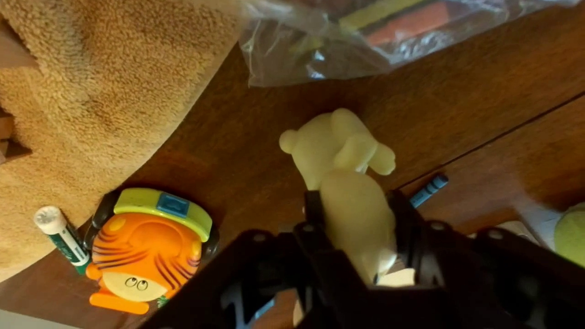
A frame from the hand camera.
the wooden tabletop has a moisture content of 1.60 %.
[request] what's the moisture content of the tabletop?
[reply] 1.60 %
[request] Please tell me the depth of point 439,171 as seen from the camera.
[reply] 22.8 centimetres
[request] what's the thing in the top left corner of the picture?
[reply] it's a fuzzy yellowish-tan towel.
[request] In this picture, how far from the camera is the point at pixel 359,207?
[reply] 14.2 centimetres
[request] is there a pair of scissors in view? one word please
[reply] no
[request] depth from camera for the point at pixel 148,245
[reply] 23.5 centimetres
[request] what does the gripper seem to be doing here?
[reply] picking up a cream-colored toy
